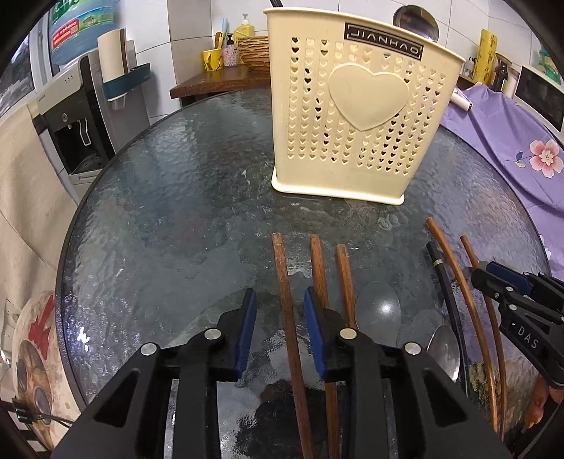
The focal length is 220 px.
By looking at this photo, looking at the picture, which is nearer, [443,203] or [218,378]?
[218,378]

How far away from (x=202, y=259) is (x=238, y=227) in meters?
0.040

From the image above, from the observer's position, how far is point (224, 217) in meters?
0.179

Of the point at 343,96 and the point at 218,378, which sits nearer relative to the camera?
the point at 218,378

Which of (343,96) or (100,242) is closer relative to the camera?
(343,96)

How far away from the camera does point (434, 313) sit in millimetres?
126

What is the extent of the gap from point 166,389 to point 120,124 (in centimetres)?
81.2

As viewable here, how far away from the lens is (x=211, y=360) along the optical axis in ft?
0.216

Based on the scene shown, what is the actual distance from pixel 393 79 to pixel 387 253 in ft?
0.429

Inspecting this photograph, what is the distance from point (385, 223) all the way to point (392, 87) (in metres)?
0.116

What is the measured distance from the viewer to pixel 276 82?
0.116 metres

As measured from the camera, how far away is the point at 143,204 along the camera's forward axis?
189mm

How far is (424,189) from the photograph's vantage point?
214mm

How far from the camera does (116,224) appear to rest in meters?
0.173

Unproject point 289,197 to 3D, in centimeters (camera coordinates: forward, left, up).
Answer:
(19.5, -0.7, 3.7)

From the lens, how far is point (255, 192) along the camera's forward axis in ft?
0.649

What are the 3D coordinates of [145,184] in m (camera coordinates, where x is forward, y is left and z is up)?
(0.209, 0.157, 0.061)

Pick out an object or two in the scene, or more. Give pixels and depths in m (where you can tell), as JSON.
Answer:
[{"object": "cream perforated utensil holder", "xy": [356, 117], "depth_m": 0.128}, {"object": "round glass table", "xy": [176, 219]}, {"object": "water dispenser", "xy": [85, 117]}]
